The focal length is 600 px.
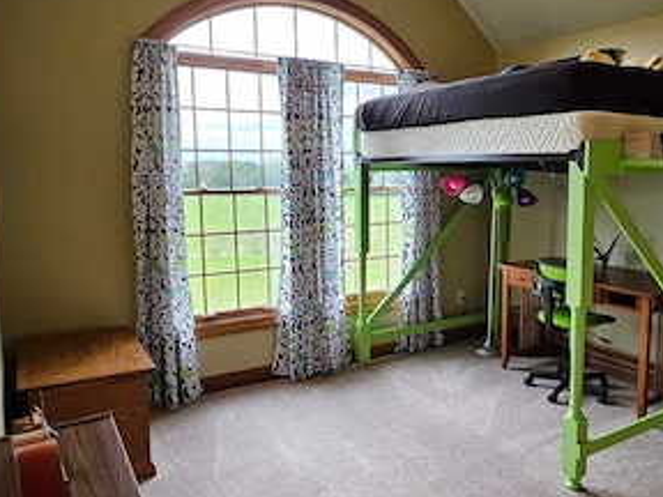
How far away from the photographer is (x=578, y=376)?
8.08 ft

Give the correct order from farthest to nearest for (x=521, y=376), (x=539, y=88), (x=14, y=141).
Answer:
1. (x=521, y=376)
2. (x=14, y=141)
3. (x=539, y=88)

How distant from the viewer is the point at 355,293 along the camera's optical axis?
442cm

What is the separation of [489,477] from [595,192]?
53.5 inches

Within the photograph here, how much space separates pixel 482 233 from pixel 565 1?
1.84 m

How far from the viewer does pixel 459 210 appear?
439cm

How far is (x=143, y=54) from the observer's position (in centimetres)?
341

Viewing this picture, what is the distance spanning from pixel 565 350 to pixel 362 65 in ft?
8.31

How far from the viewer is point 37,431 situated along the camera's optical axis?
127 centimetres

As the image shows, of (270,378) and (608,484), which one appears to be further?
(270,378)

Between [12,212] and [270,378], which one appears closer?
[12,212]

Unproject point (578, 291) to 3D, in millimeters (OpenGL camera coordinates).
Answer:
(1058, -179, -2393)

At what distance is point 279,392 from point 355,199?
144cm

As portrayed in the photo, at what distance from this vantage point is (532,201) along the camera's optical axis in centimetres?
406

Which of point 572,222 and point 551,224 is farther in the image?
point 551,224

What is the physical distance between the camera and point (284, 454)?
300 centimetres

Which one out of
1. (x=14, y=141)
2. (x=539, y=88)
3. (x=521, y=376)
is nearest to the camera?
(x=539, y=88)

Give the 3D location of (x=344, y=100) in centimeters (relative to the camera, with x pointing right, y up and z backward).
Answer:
(13, 100, -404)

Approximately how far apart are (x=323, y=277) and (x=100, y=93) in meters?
1.68

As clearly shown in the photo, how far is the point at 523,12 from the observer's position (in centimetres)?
405

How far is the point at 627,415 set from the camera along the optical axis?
3.18m

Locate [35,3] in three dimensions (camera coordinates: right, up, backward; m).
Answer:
(-1.45, 1.24, -3.23)

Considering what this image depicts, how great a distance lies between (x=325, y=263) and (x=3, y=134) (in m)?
1.89
